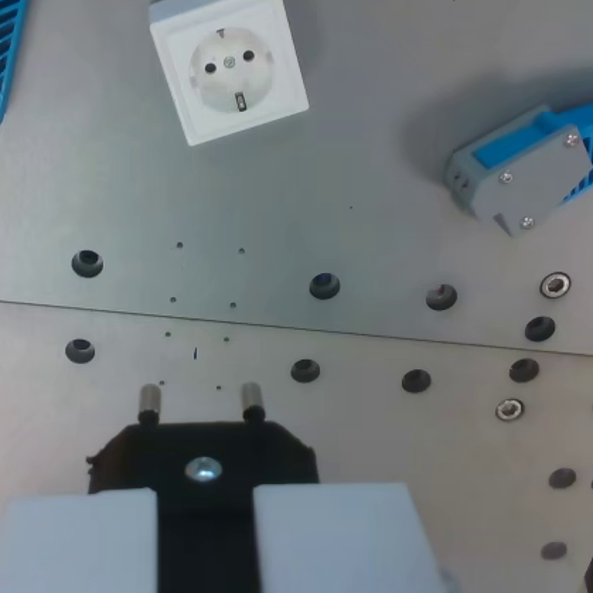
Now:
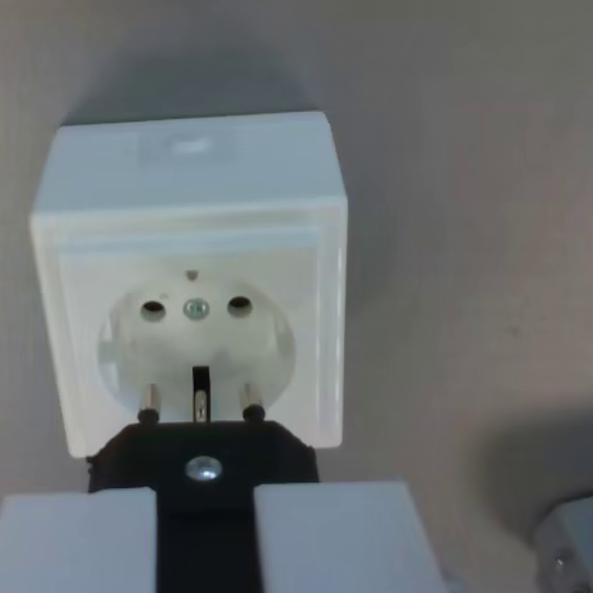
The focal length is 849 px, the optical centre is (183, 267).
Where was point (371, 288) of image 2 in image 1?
[317, 51]
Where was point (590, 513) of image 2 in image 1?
[468, 152]
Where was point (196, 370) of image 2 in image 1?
[236, 93]
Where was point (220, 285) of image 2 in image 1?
[237, 46]
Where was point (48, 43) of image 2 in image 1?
out of view
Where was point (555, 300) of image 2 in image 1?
[411, 34]
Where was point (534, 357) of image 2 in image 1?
[411, 70]
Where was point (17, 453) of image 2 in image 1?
[161, 195]
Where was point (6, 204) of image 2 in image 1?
[132, 50]
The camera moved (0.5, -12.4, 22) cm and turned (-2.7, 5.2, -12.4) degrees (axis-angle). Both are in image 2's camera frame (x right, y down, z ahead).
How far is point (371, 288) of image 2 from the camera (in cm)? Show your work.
In image 1: (317, 51)
Lens distortion: small
With the camera's turn undone = (317, 51) rotated by (2.7, -5.2, 12.4) degrees = (288, 37)
Disparity in y = 37 - 288 = -251 px
Pixels from centre = 37 - 267 = -230 px
Depth = (focal length * move down - pixels from centre * move ahead) / disparity = (849 * (-12.4) - (-230) * 22) / (-251) = (-10527.6 - (-5060)) / (-251) = -5467.6 / (-251) = 21.8 cm
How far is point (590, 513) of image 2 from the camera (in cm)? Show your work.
In image 1: (468, 152)
Lens distortion: small
With the camera's turn undone = (468, 152) rotated by (2.7, -5.2, 12.4) degrees = (408, 169)
Disparity in y = 169 - 513 = -344 px
Pixels from centre = 169 - 267 = -98 px
Depth = (focal length * move down - pixels from centre * move ahead) / disparity = (849 * (-12.4) - (-98) * 22) / (-344) = (-10527.6 - (-2156)) / (-344) = -8371.6 / (-344) = 24.3 cm
